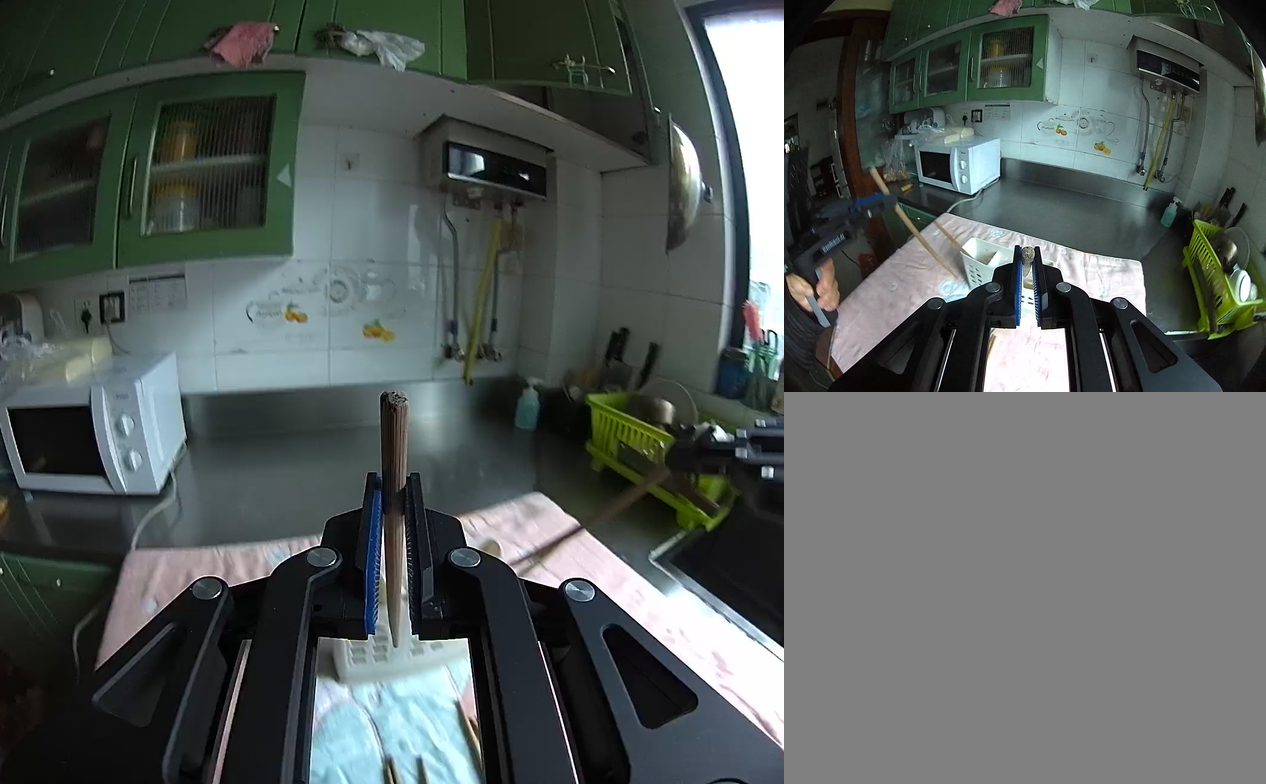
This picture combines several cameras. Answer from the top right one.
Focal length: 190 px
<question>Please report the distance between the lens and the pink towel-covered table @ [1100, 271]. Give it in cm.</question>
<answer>Somewhere near 51 cm.</answer>
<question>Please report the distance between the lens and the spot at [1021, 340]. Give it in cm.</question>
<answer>Somewhere near 33 cm.</answer>
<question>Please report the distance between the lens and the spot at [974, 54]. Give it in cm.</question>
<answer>Somewhere near 61 cm.</answer>
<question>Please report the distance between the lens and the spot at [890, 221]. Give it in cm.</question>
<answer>Somewhere near 107 cm.</answer>
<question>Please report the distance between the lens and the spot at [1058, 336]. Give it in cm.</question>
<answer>Somewhere near 34 cm.</answer>
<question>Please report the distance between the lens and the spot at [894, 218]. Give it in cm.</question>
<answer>Somewhere near 102 cm.</answer>
